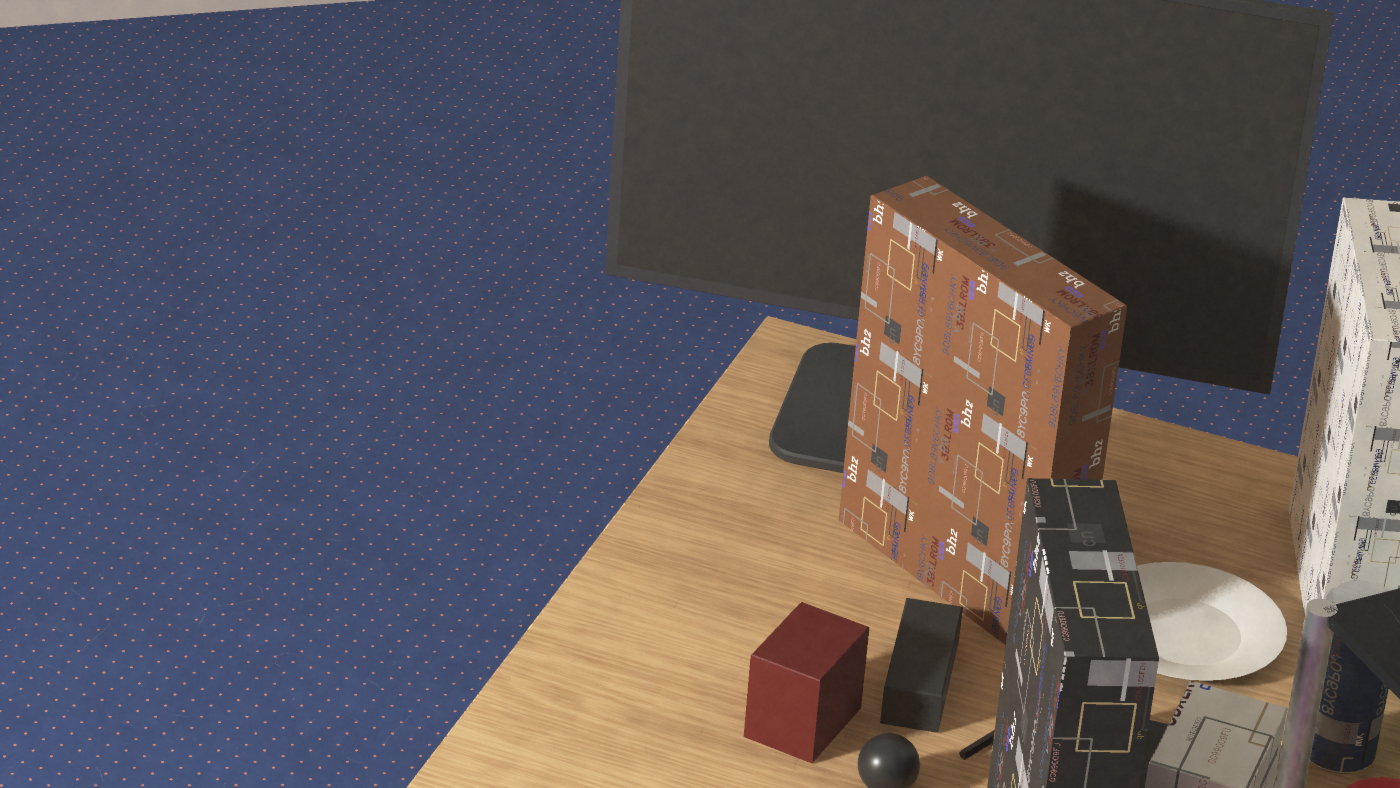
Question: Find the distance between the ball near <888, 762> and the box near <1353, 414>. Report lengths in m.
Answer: About 0.41 m apart.

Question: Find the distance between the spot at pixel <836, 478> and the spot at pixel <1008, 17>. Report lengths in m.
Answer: About 0.39 m apart.

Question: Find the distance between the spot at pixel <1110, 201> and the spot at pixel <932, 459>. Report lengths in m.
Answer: About 0.25 m apart.

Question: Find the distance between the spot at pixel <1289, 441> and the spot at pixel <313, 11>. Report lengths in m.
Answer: About 1.41 m apart.

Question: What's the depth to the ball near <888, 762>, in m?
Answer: Looks like 2.70 m.

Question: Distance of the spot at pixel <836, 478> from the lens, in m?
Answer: The spot at pixel <836, 478> sits about 3.05 m away.

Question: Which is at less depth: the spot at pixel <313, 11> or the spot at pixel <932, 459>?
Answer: The spot at pixel <932, 459> is in front.

